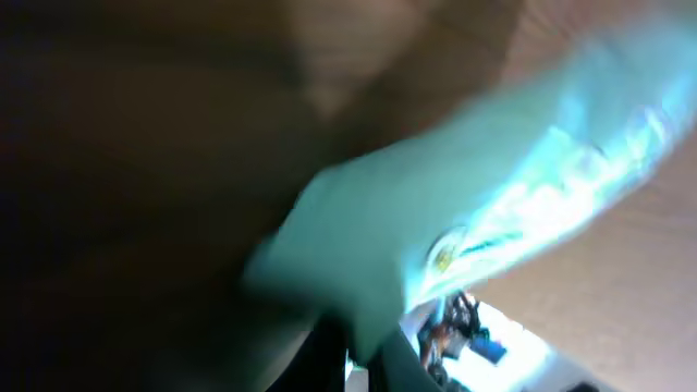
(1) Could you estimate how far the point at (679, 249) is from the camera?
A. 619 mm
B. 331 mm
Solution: A
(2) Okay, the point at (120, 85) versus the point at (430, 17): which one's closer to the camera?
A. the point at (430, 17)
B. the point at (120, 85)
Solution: B
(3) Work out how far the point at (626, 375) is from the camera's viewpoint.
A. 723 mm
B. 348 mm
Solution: A
